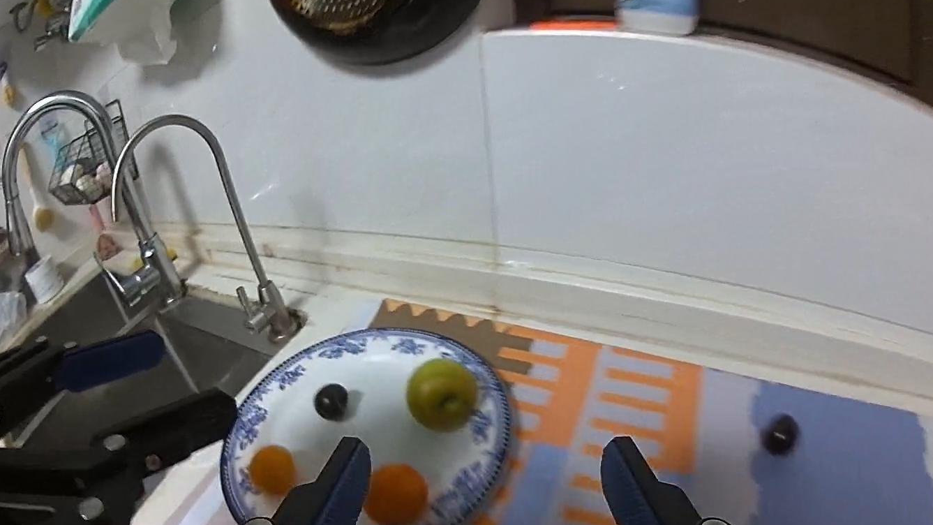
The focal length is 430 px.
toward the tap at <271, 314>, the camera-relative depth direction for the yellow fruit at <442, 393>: farther
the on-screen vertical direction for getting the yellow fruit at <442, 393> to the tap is up
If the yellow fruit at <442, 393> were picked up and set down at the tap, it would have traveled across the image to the left.
